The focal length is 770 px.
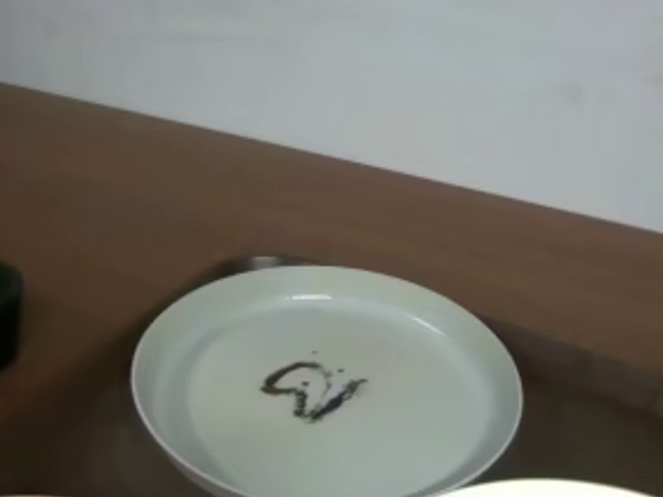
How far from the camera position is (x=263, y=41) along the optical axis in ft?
2.183

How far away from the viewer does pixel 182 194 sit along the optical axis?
1.938 ft

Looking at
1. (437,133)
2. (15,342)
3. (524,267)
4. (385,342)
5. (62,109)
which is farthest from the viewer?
(62,109)

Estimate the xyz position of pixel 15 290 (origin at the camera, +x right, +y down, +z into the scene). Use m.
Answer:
(-0.158, 0.021, 0.383)

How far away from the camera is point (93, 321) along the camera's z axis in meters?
0.435

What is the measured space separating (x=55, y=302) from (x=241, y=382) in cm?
13.4

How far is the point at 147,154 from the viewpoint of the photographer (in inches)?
25.86

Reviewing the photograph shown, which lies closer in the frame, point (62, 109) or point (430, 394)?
point (430, 394)

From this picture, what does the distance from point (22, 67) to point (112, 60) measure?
114mm

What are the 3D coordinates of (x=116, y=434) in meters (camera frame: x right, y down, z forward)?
(-0.099, 0.086, 0.355)

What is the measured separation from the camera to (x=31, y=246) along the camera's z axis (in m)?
0.503

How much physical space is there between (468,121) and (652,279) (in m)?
0.192

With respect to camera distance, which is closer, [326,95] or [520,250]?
[520,250]

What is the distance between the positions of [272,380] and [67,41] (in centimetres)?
49.6

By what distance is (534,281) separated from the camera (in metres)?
0.517

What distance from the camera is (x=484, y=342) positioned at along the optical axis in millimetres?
413

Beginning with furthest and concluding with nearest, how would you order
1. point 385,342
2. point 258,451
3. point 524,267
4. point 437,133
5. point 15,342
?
point 437,133 > point 524,267 > point 385,342 > point 15,342 > point 258,451

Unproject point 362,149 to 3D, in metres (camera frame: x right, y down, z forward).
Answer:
(0.027, -0.087, 0.669)

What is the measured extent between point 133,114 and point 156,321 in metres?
0.398

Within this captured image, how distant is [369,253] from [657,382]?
0.207 meters

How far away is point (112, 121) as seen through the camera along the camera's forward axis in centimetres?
72.0

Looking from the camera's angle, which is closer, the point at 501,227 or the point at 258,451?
the point at 258,451

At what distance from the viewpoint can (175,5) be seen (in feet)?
2.243
